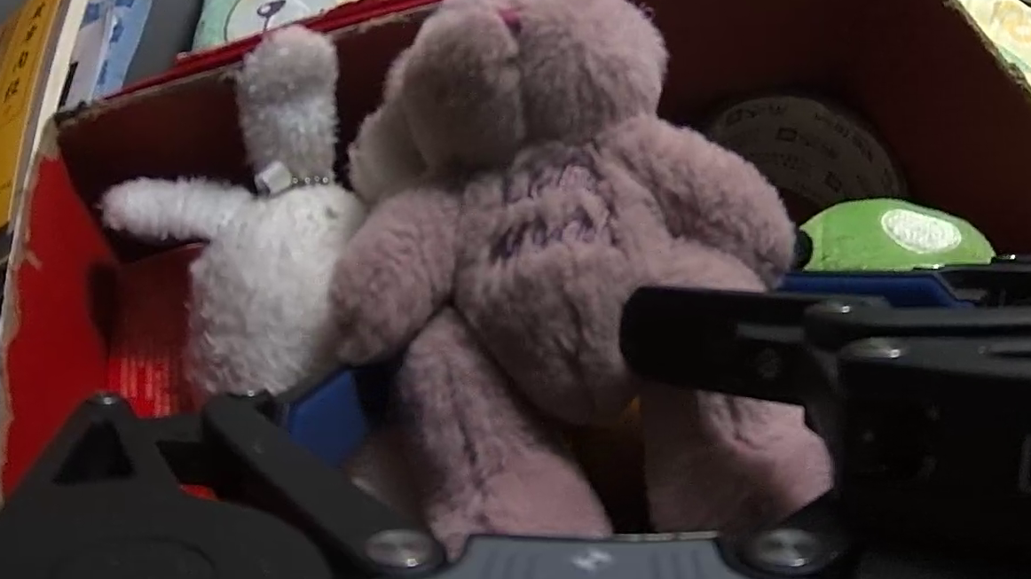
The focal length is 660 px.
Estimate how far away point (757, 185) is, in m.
0.14
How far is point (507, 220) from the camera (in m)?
0.14
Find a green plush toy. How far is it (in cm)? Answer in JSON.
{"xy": [874, 231], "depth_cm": 16.1}
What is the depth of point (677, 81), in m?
0.23
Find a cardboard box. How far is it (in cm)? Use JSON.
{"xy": [853, 23], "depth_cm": 22.9}
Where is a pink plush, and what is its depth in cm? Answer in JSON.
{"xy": [523, 171], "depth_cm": 14.3}
